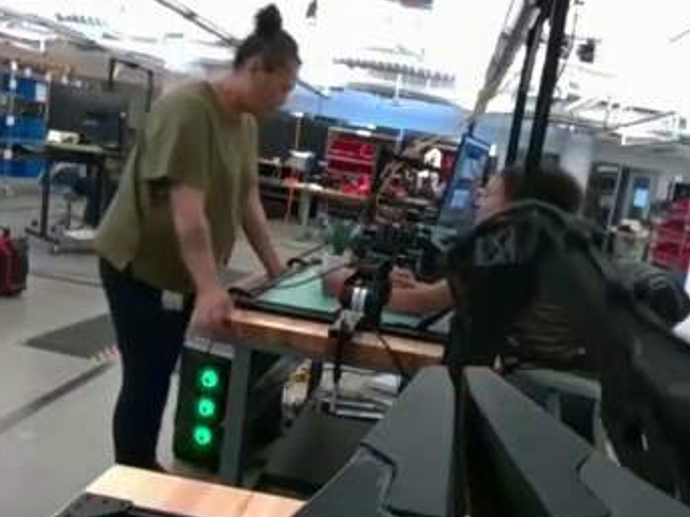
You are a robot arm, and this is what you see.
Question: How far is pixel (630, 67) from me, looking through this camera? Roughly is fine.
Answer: 497 cm.

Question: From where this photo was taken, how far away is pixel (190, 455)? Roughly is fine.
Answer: 256 cm.

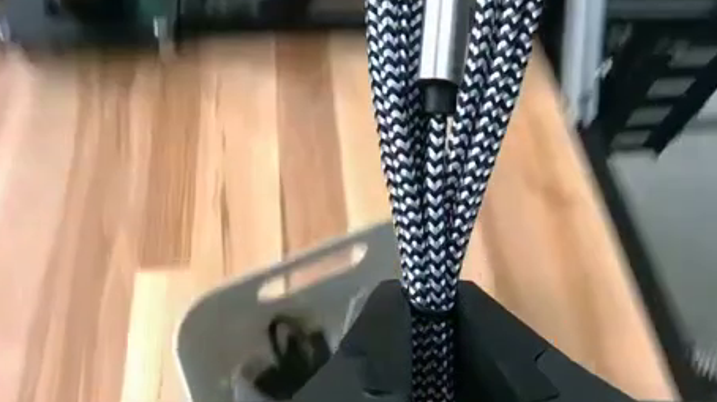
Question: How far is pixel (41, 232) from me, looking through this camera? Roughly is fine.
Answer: 33 cm.

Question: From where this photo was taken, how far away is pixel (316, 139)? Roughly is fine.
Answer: 37 cm.

